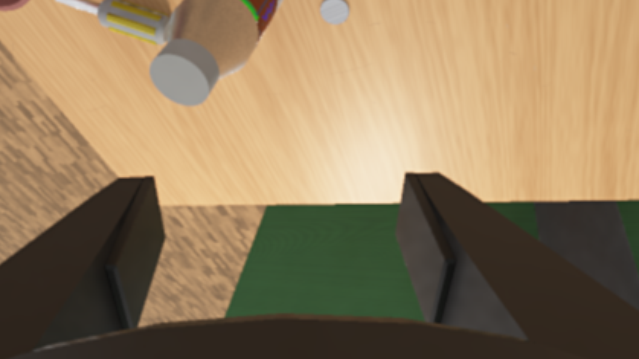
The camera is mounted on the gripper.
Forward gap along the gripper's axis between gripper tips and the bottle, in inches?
5.3
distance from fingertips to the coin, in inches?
8.6
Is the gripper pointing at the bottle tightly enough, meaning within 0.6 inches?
Nope
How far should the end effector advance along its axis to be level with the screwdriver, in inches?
9.6
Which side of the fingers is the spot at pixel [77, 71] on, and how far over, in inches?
left by 7.4
